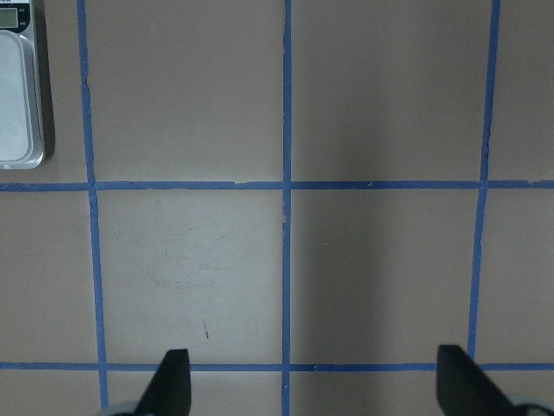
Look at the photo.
From where this photo was taken, how far away is the spot at <172, 206>?
A: 19.9 inches
B: 43.2 inches
Answer:
A
Not the pixel distance, the real one: how far is the spot at <48, 278> from the spot at <172, 206>?
A: 7.3 inches
B: 11.3 inches
Answer:
A
Estimate the true distance between the spot at <210, 187> and the spot at <91, 96>.
A: 7.0 inches
B: 27.9 inches
C: 14.0 inches
D: 3.5 inches
Answer:
A
How far back from the lens is the spot at <212, 254>?
A: 34.4 inches
B: 20.2 inches
Answer:
B
how far is it the spot at <212, 254> to the spot at <141, 116>
A: 2.1 inches
B: 7.5 inches
C: 14.1 inches
D: 3.9 inches
Answer:
B
How far is the spot at <223, 132> from me, looking through this camera?
A: 66.6 inches
B: 19.4 inches
C: 123.3 inches
D: 35.9 inches
Answer:
B
